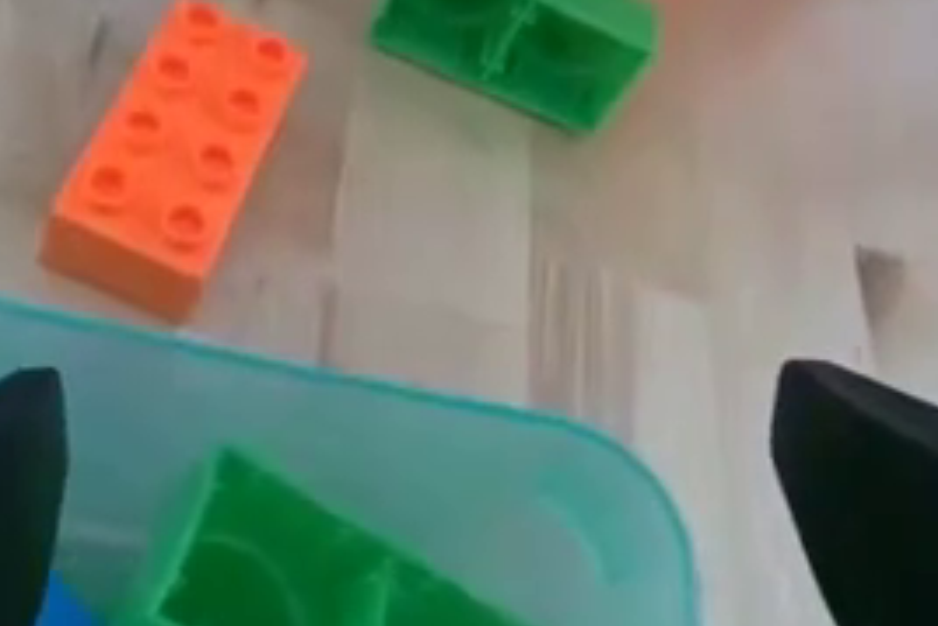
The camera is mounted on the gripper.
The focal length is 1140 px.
> For the green brick at (516, 19) to reach the location of the orange brick at (148, 197), what distances along the camera's left/right, up/down and forward/back are needed?
1. left 7.9 centimetres, down 4.2 centimetres and back 4.9 centimetres 2. right 7.9 centimetres, up 4.2 centimetres and back 4.9 centimetres 3. left 7.9 centimetres, up 4.2 centimetres and back 4.9 centimetres 4. right 7.9 centimetres, down 4.2 centimetres and back 4.9 centimetres
1
> With the gripper fingers opening to 2 centimetres, is the orange brick at (148, 197) too wide to fit between them?
1. Yes 2. No
1
